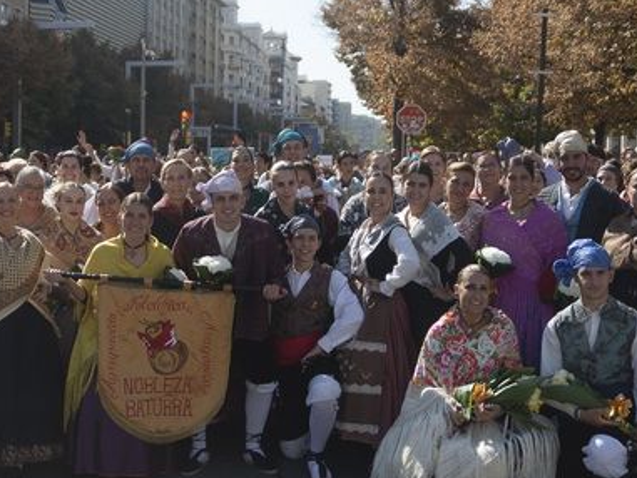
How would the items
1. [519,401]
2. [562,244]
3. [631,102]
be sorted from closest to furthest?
[519,401] → [562,244] → [631,102]

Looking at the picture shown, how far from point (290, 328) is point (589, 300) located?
188cm

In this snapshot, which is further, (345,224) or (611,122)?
(611,122)

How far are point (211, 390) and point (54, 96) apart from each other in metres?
48.0

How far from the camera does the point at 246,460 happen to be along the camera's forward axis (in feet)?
25.2

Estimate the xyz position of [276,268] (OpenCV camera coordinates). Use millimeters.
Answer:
(-275, 191, 7566)

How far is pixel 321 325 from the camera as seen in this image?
7.53m

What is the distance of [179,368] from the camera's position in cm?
720

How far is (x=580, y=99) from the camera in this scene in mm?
29031

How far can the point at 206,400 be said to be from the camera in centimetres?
724

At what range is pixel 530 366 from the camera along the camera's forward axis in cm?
718

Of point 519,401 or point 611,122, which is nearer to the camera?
point 519,401

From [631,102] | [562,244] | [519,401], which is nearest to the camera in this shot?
[519,401]

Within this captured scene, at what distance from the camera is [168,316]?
284 inches

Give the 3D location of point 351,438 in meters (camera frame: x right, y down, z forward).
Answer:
(0.20, 1.26, 7.35)

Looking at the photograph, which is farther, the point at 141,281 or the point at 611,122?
the point at 611,122

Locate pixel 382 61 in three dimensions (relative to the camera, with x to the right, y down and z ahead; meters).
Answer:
(1.71, -4.87, 32.17)

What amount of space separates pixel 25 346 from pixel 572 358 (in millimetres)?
3234

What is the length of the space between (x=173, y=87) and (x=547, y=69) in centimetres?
5034

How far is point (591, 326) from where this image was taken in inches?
266

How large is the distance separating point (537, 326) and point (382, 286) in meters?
1.06

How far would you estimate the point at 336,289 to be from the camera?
7.47 meters

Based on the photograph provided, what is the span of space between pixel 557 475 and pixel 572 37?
21428mm
